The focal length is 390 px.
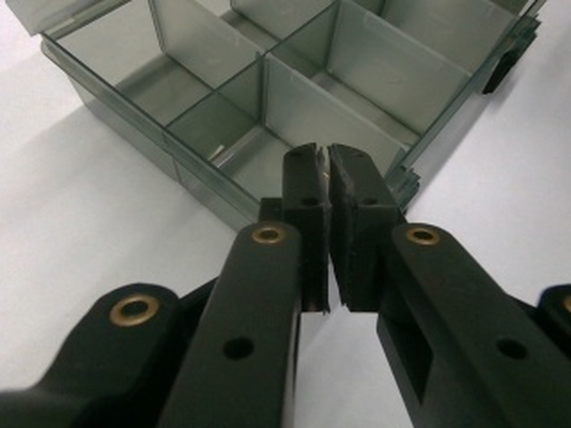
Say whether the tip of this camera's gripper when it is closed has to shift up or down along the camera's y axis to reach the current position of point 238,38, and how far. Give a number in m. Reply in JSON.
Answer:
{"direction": "up", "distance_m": 0.061}

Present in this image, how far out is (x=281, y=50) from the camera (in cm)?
15.0

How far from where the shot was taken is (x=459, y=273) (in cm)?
6.2

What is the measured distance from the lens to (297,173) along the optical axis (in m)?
0.09

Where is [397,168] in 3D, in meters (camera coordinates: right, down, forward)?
(0.037, -0.015, 0.127)

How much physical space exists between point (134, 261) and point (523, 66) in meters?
0.23

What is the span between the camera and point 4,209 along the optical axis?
5.94 inches

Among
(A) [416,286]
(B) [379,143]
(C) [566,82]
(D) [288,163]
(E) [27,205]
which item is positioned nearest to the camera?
(A) [416,286]

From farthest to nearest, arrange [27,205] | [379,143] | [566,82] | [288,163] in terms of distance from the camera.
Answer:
[566,82]
[27,205]
[379,143]
[288,163]

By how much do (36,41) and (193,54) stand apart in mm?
81

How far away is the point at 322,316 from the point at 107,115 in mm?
117

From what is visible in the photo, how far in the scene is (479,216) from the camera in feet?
0.55

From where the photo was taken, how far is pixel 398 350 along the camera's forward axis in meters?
0.07

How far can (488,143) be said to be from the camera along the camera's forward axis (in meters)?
0.19

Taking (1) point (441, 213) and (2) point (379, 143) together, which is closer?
(2) point (379, 143)

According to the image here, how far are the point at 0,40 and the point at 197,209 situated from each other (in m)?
0.13

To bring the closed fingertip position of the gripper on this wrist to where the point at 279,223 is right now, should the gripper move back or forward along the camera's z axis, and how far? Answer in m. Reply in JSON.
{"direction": "back", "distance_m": 0.031}

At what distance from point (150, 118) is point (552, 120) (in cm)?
19.9

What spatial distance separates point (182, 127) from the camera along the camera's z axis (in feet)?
0.43

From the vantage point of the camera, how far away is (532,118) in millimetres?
197

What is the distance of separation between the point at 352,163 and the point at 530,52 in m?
0.20

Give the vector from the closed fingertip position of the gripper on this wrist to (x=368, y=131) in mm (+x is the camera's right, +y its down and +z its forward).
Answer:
(19, -24, 24)

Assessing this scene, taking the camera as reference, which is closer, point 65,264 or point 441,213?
point 65,264

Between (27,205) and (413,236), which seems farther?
(27,205)

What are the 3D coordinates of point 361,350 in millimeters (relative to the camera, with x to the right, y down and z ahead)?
(27, 49, 137)

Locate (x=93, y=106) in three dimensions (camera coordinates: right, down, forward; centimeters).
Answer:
(-8.0, -4.5, 16.5)

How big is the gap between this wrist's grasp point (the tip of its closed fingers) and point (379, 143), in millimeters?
39
